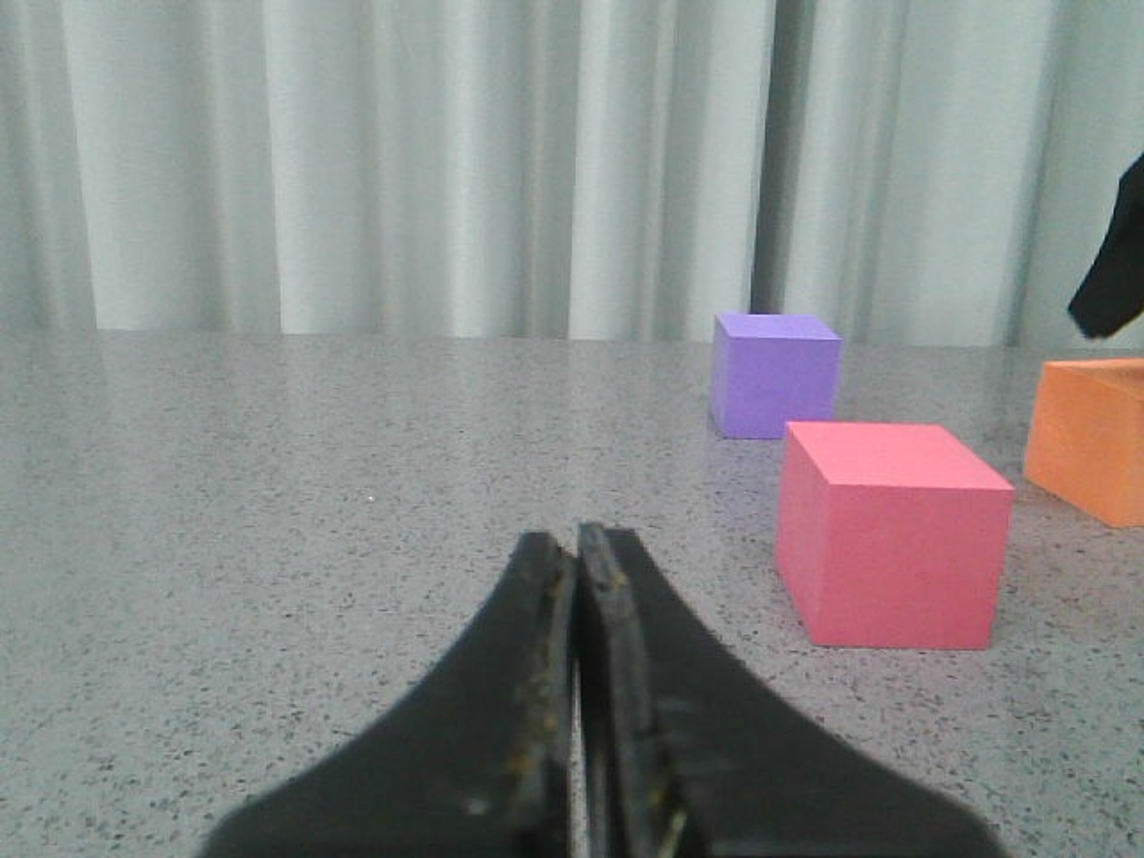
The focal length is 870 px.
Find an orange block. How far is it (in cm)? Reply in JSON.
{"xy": [1085, 433], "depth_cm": 40.9}
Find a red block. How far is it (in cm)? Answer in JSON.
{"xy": [891, 510], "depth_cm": 28.3}
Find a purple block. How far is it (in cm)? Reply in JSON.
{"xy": [776, 361], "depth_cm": 47.9}
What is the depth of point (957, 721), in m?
0.26
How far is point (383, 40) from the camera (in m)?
0.66
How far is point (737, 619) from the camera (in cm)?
31.2
